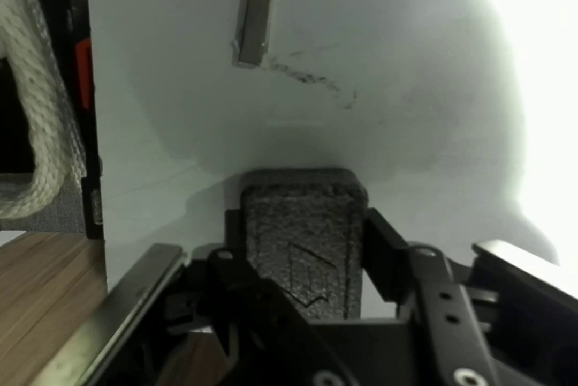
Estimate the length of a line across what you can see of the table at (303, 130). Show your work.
Real size ≈ 18.7 cm
Edge pixels: (98, 142), (524, 119)
Apparent size = sqrt((524 - 98)^2 + (142 - 119)^2) = 427 px
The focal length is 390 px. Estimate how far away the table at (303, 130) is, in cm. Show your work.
Depth = focal length * real size / apparent size = 390 * 18.7 / 427 = 17.1 cm
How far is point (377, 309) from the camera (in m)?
0.191
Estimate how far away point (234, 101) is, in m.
0.174
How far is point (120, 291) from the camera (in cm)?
10.4
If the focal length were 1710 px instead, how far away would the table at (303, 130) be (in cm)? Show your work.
Depth = focal length * real size / apparent size = 1710 * 18.7 / 427 = 74.9 cm
